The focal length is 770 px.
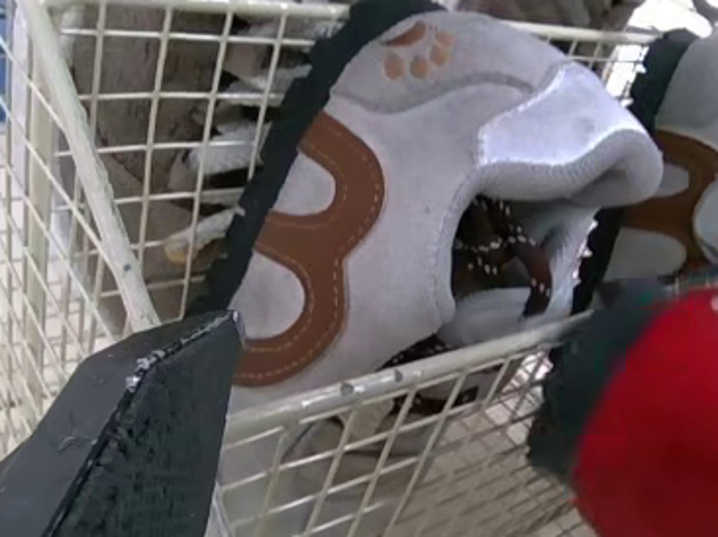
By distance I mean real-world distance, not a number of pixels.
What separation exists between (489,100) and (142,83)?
79 millimetres

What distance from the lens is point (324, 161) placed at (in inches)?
6.34

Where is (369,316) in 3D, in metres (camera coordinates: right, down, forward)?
(0.002, 0.009, 0.153)

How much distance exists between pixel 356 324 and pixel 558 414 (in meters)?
0.045

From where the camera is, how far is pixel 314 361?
0.160 meters

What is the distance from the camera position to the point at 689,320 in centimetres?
14.6

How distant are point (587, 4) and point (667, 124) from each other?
45 millimetres

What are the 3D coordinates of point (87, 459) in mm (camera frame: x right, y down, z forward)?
(-22, 16, 66)

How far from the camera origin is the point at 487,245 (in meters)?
0.161

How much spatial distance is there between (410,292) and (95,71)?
3.24 inches

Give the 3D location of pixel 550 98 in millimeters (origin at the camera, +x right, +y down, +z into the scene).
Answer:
(38, -34, 151)

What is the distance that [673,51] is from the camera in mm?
238

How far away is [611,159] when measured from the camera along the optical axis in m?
0.153

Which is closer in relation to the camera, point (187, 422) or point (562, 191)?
point (187, 422)

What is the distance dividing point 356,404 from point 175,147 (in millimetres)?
81

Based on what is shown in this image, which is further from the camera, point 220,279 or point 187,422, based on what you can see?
point 220,279

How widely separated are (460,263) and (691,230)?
103 mm

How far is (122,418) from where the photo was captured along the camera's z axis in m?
0.071

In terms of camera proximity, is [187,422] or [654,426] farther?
[654,426]

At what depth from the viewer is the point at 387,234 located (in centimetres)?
15.1

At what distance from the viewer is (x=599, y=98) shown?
155 mm
